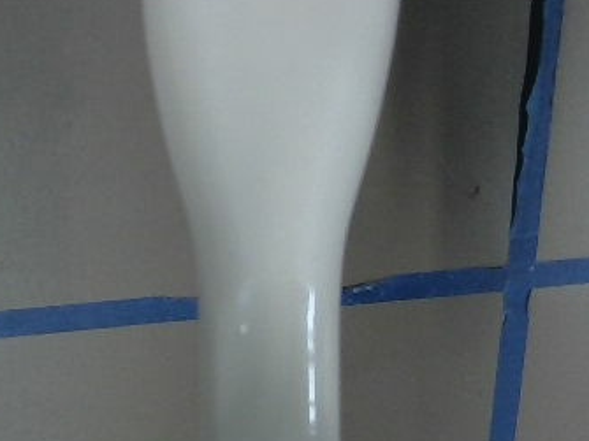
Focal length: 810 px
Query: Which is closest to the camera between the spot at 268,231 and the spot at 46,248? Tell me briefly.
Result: Closer: the spot at 268,231
